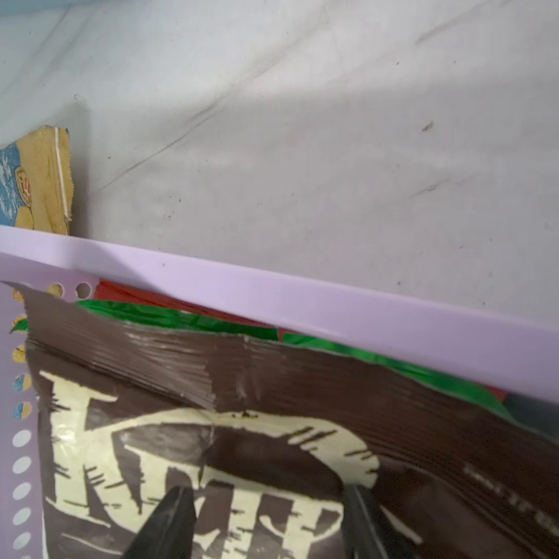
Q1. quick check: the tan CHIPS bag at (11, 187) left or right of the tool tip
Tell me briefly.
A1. Left, no doubt.

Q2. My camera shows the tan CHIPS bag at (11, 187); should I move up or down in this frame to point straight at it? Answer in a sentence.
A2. It has to go up to point at the tan CHIPS bag at (11, 187).

